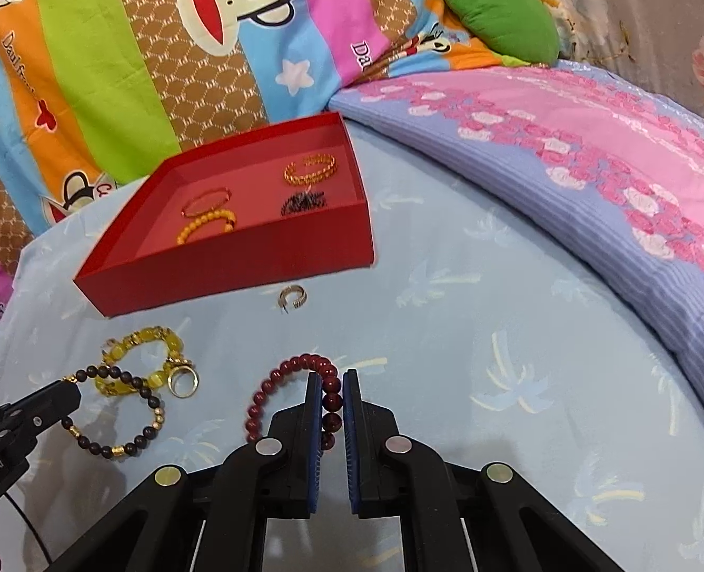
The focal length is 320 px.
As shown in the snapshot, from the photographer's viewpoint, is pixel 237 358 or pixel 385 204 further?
pixel 385 204

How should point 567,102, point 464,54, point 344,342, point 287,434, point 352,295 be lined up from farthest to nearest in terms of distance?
point 464,54 > point 567,102 > point 352,295 > point 344,342 > point 287,434

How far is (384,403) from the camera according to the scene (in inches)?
5.98

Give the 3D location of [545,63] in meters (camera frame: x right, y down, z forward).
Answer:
(0.485, -0.550, 0.557)

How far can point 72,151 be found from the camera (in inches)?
13.82

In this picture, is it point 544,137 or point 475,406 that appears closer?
point 475,406

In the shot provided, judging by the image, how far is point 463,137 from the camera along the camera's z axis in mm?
279

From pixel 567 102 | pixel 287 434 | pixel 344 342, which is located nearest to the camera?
pixel 287 434

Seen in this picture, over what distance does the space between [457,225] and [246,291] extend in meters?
0.165

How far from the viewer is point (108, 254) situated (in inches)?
9.54

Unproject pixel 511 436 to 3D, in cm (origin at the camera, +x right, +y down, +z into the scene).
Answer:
(7.5, 6.8, 12.7)

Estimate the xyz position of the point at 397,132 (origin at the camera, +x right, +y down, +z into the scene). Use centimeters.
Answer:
(5.3, -17.5, 34.2)

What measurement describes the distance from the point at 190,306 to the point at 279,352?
9.0cm

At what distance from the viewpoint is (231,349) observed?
0.189 m

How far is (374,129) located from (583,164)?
0.261 metres

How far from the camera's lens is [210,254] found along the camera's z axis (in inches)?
7.75

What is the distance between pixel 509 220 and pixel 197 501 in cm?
26.3

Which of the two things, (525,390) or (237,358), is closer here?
(525,390)

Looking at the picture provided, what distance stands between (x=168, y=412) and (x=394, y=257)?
0.587 ft

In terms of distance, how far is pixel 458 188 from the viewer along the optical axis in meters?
0.279

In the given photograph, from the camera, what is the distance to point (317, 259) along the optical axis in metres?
0.211

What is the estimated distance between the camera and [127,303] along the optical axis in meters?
0.219

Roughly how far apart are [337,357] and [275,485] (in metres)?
0.114
